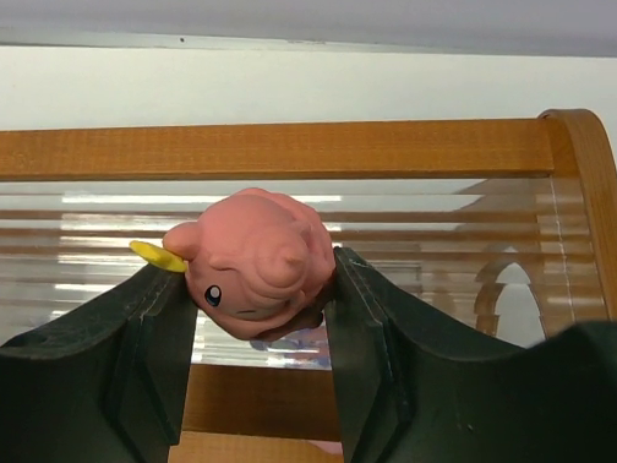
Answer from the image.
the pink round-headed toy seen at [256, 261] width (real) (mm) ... 34
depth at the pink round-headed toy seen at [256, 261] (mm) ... 96
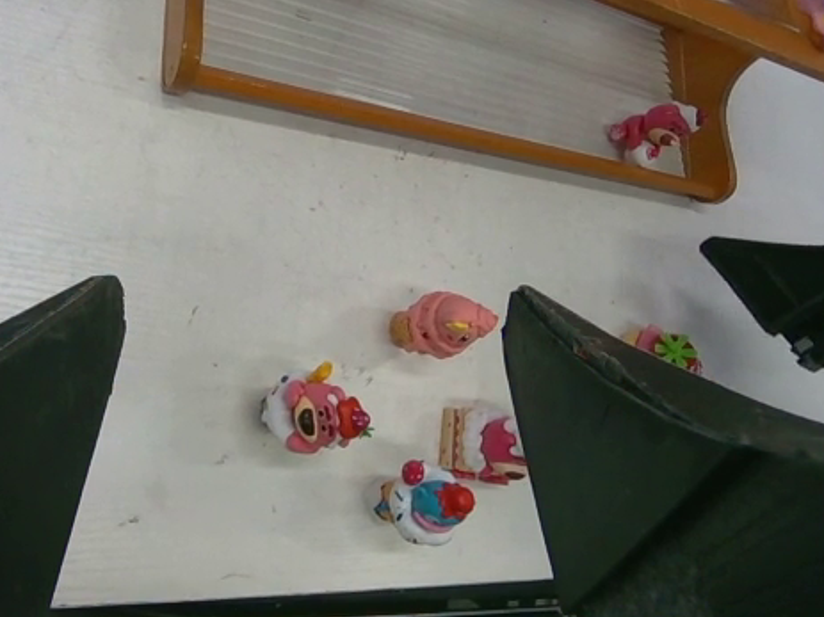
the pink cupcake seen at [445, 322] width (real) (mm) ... 37
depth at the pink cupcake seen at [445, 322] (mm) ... 376
